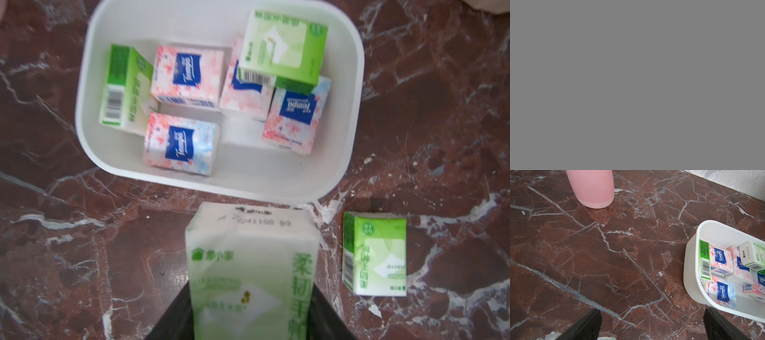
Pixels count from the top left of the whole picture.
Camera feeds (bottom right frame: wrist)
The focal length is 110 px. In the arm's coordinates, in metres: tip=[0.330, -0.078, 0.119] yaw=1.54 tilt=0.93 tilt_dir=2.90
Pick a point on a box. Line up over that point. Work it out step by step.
Box: pixel (690, 257)
Where the gripper would land: (635, 309)
Error right in the image ≈ 0.094 m
Error up in the image ≈ 0.085 m
Image right, in the arm's axes = (cos(yaw), sin(yaw)) = (cos(1.54), sin(1.54)) = (0.031, 1.000)
Image up, in the arm's axes = (-sin(yaw), cos(yaw)) = (-1.000, 0.031)
Move = error right × image right + error up × image up = 0.094 × (0.031, 1.000) + 0.085 × (-1.000, 0.031) = (-0.082, 0.097) m
Target = tip + move = (0.330, -0.078) + (-0.082, 0.097) = (0.248, 0.019) m
Distance to move = √((-0.082)² + 0.097²) = 0.127 m
Lined up before the move (within 0.02 m)? 0.127 ≥ 0.02, so no
